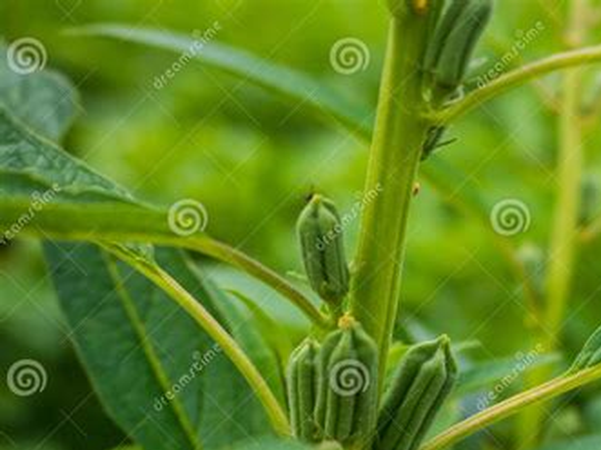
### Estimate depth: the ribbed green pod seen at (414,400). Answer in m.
0.302 m.

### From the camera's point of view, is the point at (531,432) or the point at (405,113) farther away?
The point at (531,432).

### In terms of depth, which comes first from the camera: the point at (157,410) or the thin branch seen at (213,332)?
The thin branch seen at (213,332).

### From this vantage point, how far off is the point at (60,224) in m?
0.267 m.

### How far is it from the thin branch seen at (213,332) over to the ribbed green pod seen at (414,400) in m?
0.039 m.

